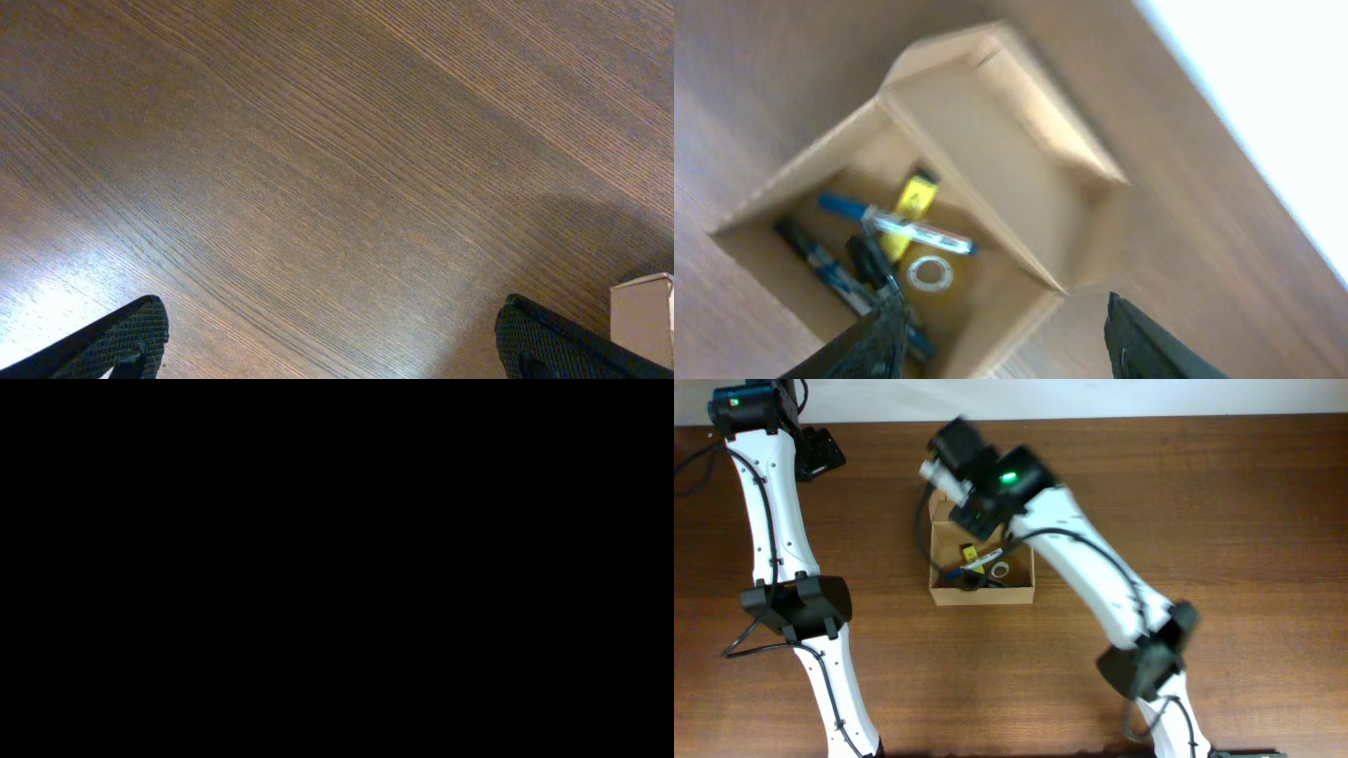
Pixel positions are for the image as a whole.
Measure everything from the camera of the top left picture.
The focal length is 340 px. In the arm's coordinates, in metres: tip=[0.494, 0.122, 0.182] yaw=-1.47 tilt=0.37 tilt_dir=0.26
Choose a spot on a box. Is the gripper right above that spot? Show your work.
Box: at (644, 317)
Where the gripper would land: (352, 209)
Gap right in the picture ≈ 0.203 m
Gap up in the picture ≈ -0.065 m
Picture right, in the arm's axes = (cos(yaw), sin(yaw)) = (cos(-1.47), sin(-1.47)) = (0.101, -0.995)
Picture up, in the arm's axes = (-sin(yaw), cos(yaw)) = (0.995, 0.101)
Move = gap right · picture right + gap up · picture up = 0.203 · (0.101, -0.995) + (-0.065) · (0.995, 0.101) = (-0.044, -0.209) m
Goal = tip + move = (0.494, 0.122) + (-0.044, -0.209) = (0.450, -0.087) m
Length of the move = √((-0.044)² + (-0.209)²) = 0.214 m
Lined up (within 0.02 m)? 0.214 ≥ 0.02, so no
